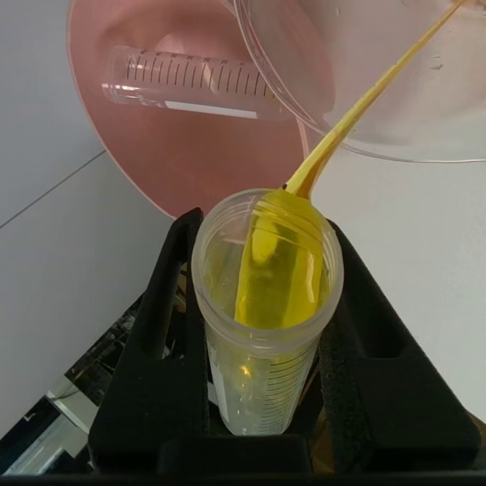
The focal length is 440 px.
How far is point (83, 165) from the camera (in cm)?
42.3
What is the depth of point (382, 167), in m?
0.25
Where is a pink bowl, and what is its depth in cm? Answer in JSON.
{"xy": [171, 154], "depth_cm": 28.4}
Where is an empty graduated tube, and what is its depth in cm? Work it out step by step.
Location: (190, 81)
Edges: (195, 111), (202, 57)
Size in pixels = sqrt((202 - 195)^2 + (111 - 57)^2) = 54 px
Physical size ≈ 2.8 cm
Depth = focal length * physical size / size in pixels = 440 * 2.8 / 54 = 22.8 cm
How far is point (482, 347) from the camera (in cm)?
29.6
